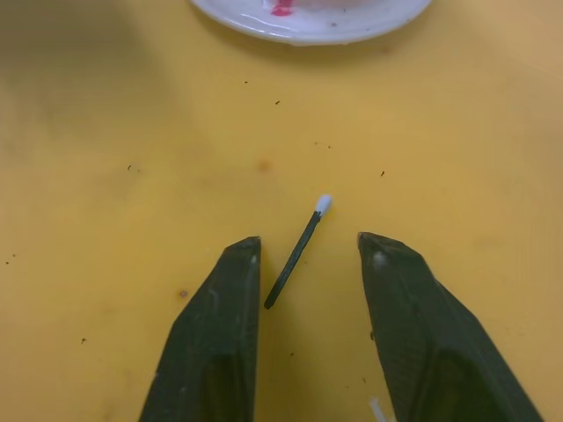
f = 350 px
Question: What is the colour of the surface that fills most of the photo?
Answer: The surface is yellow-orange.

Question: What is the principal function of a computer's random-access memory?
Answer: Random-access memory temporarily holds the data and instructions that the processor is currently using.

Question: the depth at the match at <298, 251>? Give it in centimetres. No need to be exact.
Answer: approximately 11 cm

Question: Depth check: which is nearer the camera, the spot at <201, 54> or the spot at <264, 284>?
Answer: the spot at <264, 284>

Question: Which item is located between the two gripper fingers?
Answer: A thin dark stick with a pale tip lies between the two gripper fingers.

Question: Report the depth value at the spot at <152, 304>. Give it in centimetres. No need to be exact.
Answer: approximately 10 cm

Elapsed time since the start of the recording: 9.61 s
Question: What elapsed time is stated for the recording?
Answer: 9.61 s

Question: Let me know the depth of the spot at <104, 162>. Give it in centimetres. No need to be exact.
Answer: approximately 12 cm

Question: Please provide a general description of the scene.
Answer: The photo shows a tabletop marked with small specks and spots, viewed from above. Two dark gripper fingers extend from the bottom edge on either side of a slender, light-tipped stick. Part of a white dish with a reddish-pink mark is visible at the top.

